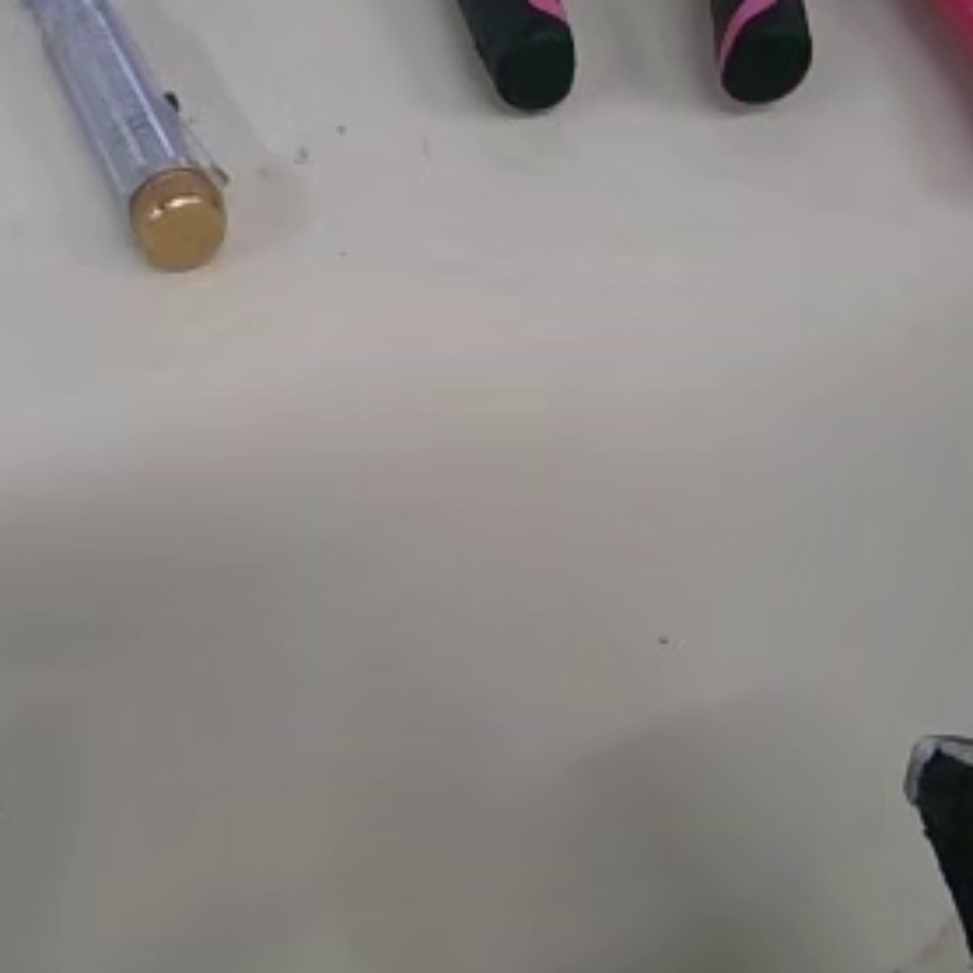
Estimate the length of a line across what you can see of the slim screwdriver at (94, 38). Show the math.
Real span ≈ 1.2 cm
Endpoints: (50, 61), (125, 24)
Apparent span = √((125 - 50)² + (61 - 24)²) = 84 px
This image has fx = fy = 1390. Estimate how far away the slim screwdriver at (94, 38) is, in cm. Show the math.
Depth = focal length × real span / apparent span = 1390 × 1.2 / 84 = 19.9 cm
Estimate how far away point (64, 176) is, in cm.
19.3
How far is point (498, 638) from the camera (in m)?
0.151
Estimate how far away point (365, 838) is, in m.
0.138
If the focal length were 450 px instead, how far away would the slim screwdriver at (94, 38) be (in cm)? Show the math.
Depth = focal length × real span / apparent span = 450 × 1.2 / 84 = 6.4 cm
